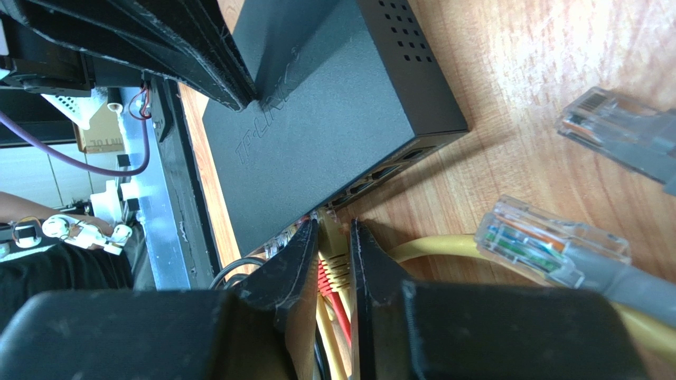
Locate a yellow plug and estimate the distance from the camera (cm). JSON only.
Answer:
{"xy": [334, 257], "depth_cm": 13.9}

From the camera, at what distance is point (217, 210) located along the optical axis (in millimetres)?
327

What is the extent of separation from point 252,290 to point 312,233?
0.169 feet

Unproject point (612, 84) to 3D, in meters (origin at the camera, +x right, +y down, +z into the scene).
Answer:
(0.061, -0.023, 0.074)

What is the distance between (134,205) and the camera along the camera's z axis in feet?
2.69

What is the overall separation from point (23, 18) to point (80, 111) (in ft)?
2.80

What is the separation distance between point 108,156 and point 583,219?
177.83 inches

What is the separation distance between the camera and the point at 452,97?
0.10m

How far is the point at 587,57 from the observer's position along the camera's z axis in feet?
0.25

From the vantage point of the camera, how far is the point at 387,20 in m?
0.10

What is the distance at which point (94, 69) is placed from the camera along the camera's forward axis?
0.38 metres

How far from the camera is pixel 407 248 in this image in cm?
12.6

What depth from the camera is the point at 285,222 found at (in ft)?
0.51

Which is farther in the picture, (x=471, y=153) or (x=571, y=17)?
(x=471, y=153)

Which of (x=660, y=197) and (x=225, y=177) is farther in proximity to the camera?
(x=225, y=177)

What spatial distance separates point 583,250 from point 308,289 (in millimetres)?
60

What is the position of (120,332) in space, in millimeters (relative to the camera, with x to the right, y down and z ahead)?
(-20, 13, 31)
